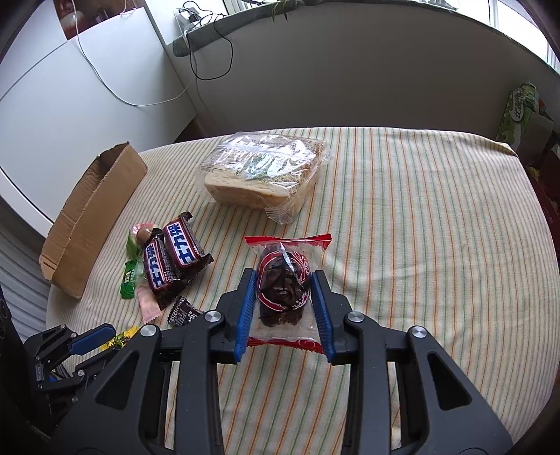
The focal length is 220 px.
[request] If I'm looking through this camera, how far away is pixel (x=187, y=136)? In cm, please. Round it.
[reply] 75 centimeters
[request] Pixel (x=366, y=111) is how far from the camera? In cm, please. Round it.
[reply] 55 centimeters
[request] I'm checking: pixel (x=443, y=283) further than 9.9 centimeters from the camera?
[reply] Yes
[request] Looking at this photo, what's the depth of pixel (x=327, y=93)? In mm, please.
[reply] 540 millimeters
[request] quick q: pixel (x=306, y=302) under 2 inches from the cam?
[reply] No
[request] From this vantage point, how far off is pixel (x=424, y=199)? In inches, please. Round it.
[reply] 7 inches
